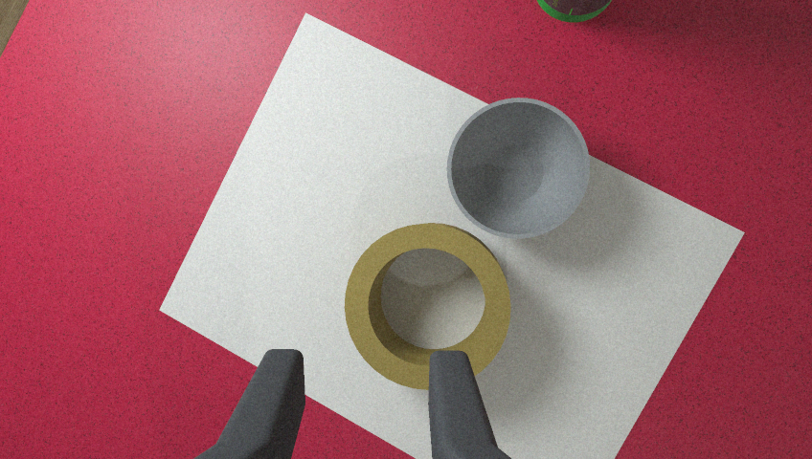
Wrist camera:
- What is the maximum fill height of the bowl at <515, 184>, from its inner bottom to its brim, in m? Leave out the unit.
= 0.044
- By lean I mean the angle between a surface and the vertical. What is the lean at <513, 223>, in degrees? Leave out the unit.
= 29
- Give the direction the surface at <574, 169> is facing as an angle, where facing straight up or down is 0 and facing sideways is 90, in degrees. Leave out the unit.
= 69
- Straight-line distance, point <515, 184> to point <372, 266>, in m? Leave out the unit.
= 0.117
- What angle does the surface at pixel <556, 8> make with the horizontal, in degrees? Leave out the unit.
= 90
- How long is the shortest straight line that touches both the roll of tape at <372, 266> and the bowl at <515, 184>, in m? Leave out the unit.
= 0.008
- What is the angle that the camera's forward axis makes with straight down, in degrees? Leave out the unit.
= 8
